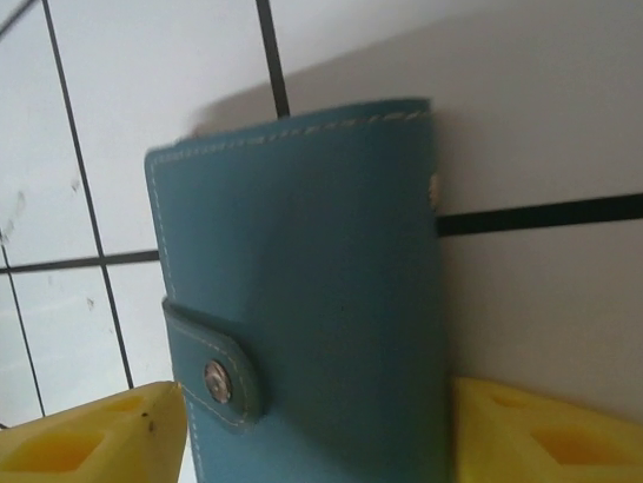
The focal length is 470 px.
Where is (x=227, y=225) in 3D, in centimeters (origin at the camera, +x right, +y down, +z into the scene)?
(-1.9, -0.3, 9.1)

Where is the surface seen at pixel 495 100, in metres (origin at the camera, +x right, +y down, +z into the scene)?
(0.029, -0.024, 0.079)

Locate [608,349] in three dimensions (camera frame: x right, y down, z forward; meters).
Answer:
(0.046, 0.017, 0.077)

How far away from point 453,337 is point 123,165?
116mm

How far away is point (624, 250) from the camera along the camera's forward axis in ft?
0.24

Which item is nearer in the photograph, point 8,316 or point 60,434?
point 60,434

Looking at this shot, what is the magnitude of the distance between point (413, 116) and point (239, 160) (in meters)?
0.03

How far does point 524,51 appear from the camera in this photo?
0.245 ft

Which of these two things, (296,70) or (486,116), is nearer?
(486,116)

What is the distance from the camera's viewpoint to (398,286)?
0.08 metres

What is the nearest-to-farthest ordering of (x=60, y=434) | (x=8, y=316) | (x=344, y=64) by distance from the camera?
1. (x=60, y=434)
2. (x=344, y=64)
3. (x=8, y=316)

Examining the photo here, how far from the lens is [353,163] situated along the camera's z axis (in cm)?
7.2

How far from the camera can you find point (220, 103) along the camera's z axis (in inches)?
4.62

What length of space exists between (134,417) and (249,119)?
0.233 feet

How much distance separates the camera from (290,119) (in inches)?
3.03

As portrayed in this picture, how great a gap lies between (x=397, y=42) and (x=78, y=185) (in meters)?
0.14

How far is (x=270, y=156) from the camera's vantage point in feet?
0.26

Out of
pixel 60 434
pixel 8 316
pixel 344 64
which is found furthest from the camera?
pixel 8 316

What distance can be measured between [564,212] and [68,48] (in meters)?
0.16

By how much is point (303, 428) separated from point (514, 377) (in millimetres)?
40

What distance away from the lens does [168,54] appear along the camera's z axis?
0.13 metres

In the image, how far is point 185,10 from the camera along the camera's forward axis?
0.12m

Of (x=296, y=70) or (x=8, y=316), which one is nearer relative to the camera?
(x=296, y=70)
